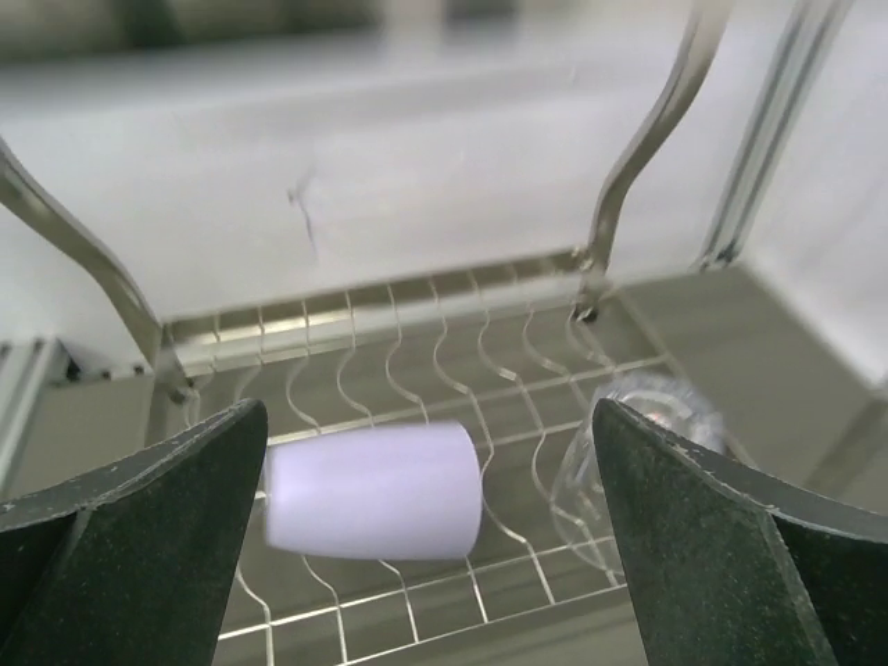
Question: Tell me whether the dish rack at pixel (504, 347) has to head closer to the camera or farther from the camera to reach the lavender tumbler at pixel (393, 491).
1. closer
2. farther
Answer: 1.

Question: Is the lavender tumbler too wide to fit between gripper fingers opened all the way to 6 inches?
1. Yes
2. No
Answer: 2.

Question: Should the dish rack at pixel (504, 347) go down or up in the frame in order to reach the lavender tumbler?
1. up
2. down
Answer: 2.

